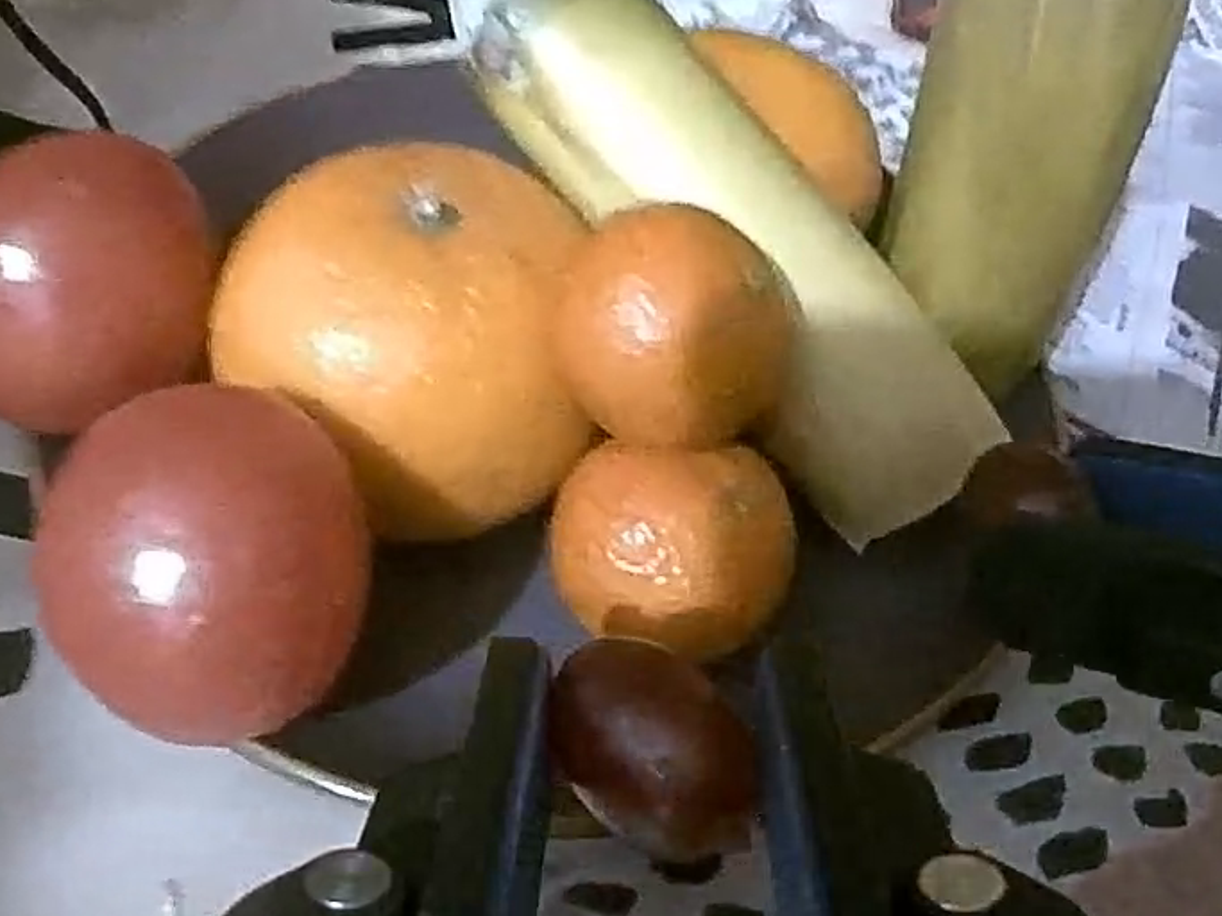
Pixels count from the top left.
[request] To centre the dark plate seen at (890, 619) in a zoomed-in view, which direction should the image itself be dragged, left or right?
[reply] left
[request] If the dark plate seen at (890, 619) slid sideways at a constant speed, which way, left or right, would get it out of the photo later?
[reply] left
